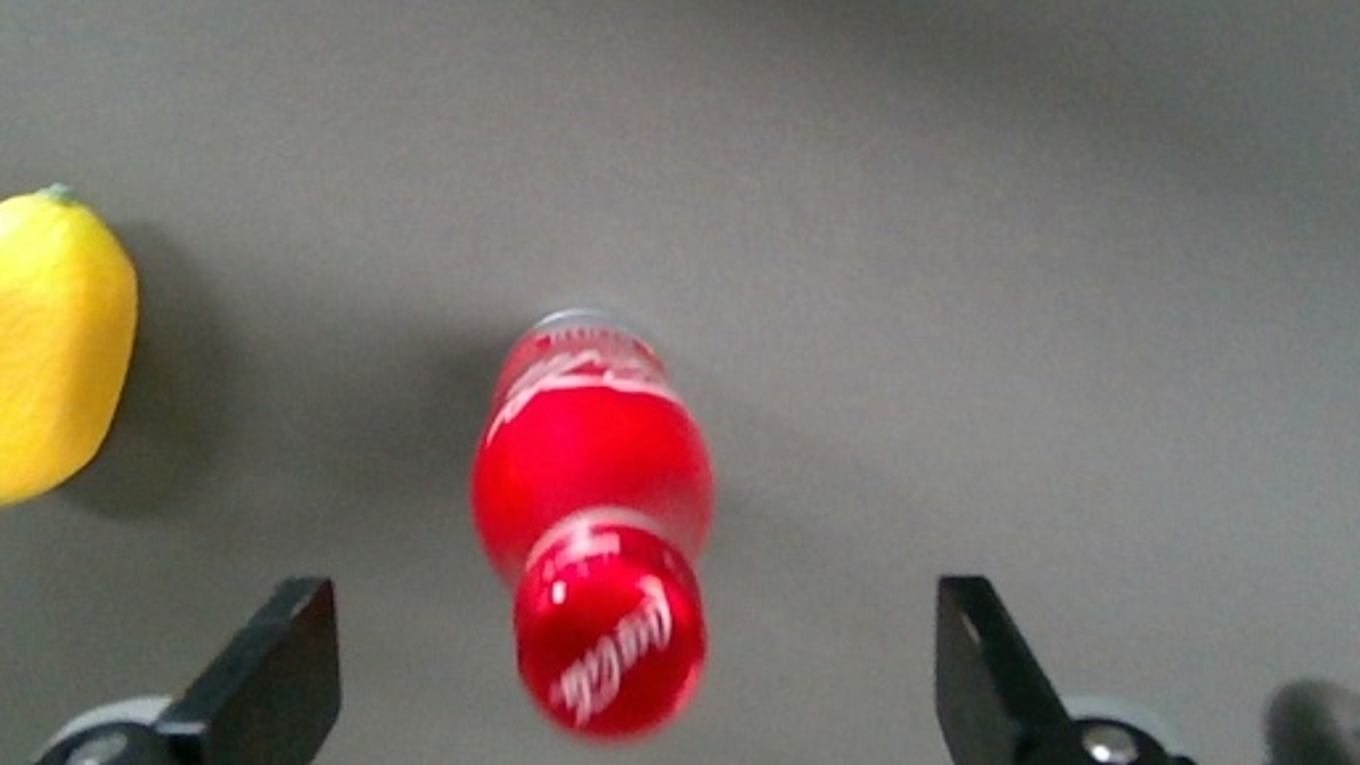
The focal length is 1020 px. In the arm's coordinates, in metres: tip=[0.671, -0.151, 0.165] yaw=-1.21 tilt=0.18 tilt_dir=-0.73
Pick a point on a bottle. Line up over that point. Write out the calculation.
Bottle: at (591, 475)
Where the gripper would land: (625, 595)
Offset right in the picture ≈ -0.003 m
Offset up in the picture ≈ 0.012 m
Picture right, in the arm's axes = (cos(yaw), sin(yaw)) = (cos(-1.21), sin(-1.21)) = (0.353, -0.936)
Picture up, in the arm's axes = (-sin(yaw), cos(yaw)) = (0.936, 0.353)
Move = offset right × picture right + offset up × picture up = -0.003 × (0.353, -0.936) + 0.012 × (0.936, 0.353) = (0.010, 0.007) m
New position = tip + move = (0.671, -0.151) + (0.010, 0.007) = (0.681, -0.144) m
Length of the move = √(0.010² + 0.007²) = 0.012 m
Lined up before the move (within 0.02 m)? 0.012 < 0.02, so yes
